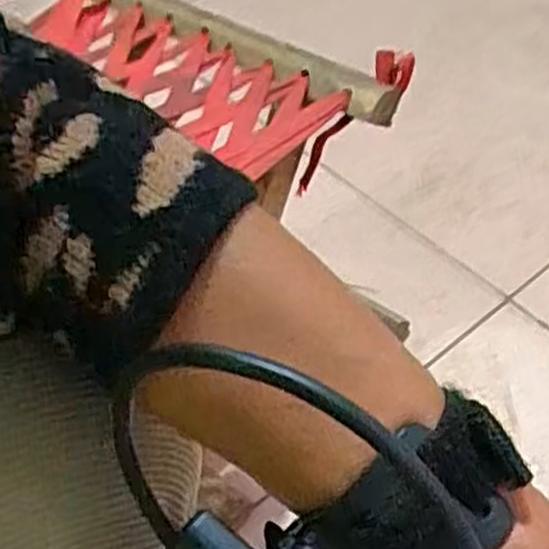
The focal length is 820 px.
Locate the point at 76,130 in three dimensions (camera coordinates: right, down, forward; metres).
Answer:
(-0.044, -0.031, 0.196)

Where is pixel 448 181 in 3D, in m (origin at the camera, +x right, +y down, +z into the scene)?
(0.175, -0.093, 0.829)

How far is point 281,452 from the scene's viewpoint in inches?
7.81

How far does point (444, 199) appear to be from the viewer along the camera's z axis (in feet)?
2.679

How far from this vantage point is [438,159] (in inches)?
33.33

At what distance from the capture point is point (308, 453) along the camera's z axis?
196 mm

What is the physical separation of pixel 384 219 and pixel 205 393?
0.626 m

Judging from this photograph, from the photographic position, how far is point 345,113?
521 mm

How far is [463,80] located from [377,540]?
0.828m

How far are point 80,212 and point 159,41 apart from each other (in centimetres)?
43.2

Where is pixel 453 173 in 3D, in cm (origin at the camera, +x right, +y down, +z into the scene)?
(18.2, -10.2, 83.6)

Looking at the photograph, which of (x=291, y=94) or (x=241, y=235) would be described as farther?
(x=291, y=94)

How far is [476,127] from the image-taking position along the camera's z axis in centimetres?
88.2

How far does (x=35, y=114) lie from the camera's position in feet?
0.635

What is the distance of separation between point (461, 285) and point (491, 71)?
342 millimetres

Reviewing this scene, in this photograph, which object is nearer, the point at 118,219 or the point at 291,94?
the point at 118,219

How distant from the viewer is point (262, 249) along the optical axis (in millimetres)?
199

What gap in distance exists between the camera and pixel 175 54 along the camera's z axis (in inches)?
22.94

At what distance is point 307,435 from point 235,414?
0.058 ft

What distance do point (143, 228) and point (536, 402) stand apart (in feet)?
1.680
